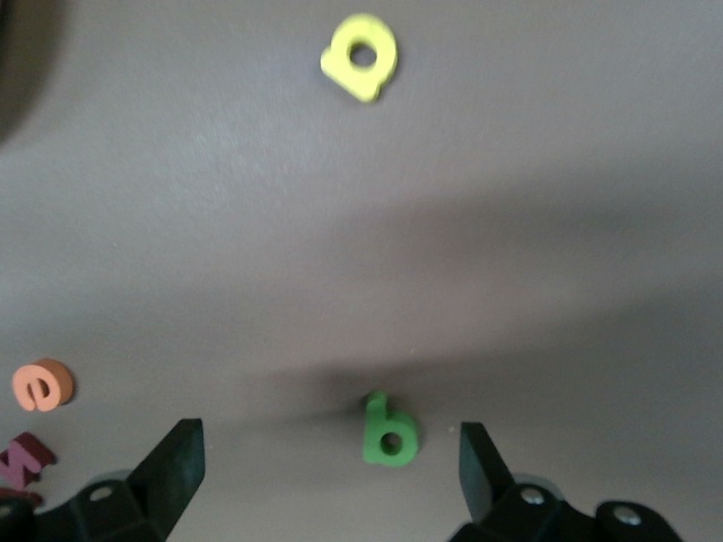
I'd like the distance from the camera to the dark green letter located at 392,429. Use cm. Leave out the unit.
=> 19.2
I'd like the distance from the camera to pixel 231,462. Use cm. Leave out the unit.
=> 21.5
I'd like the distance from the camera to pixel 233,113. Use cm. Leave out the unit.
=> 18.0
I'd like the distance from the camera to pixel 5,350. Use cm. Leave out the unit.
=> 21.7
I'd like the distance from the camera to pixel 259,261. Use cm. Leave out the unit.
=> 19.2
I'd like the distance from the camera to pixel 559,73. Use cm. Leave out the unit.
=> 16.2
